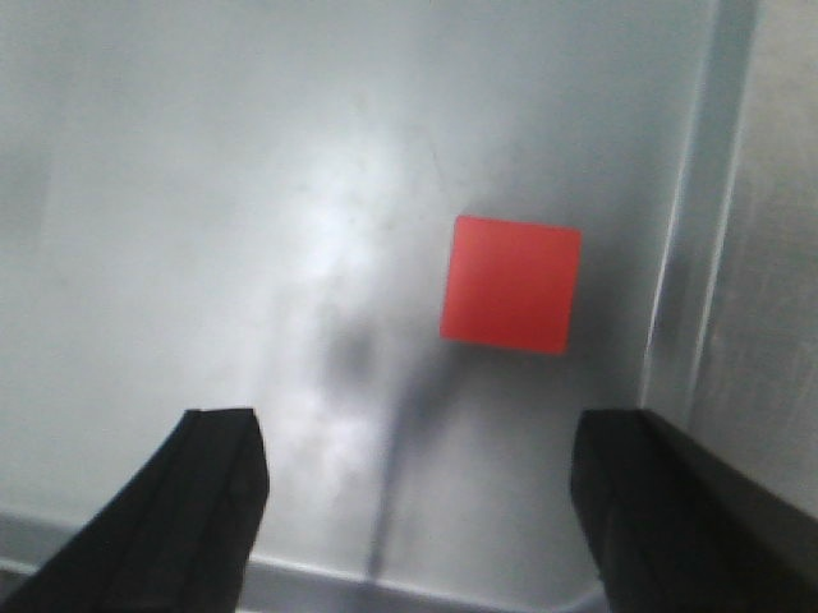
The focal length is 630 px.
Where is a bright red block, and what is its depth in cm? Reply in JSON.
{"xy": [513, 268], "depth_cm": 18.7}
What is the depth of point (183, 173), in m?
0.228
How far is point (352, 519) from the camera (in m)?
0.229
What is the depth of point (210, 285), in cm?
22.9
